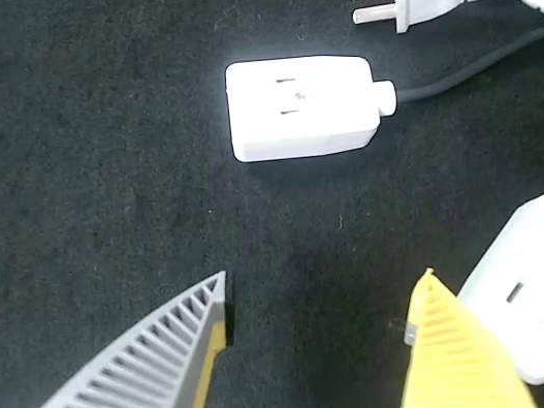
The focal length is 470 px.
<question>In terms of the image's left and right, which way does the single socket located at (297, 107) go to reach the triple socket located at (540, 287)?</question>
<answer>right</answer>
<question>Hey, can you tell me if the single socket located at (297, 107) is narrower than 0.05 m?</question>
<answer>yes</answer>
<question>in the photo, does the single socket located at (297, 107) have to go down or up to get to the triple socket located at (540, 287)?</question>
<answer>down</answer>
